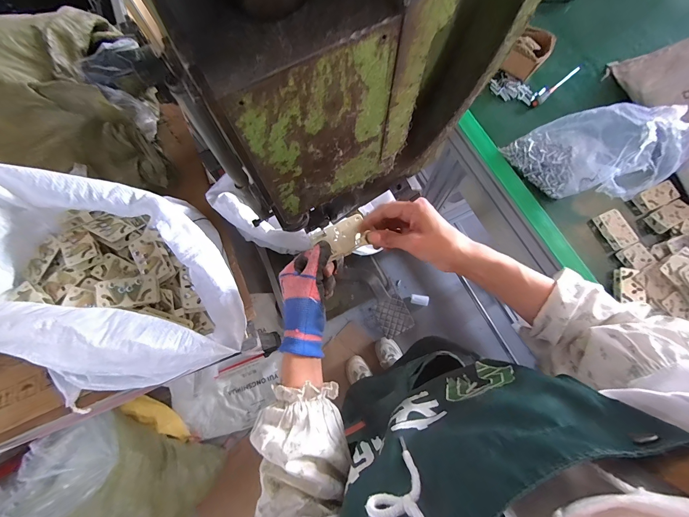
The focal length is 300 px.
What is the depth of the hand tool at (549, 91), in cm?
72.9
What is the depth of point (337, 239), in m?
0.409
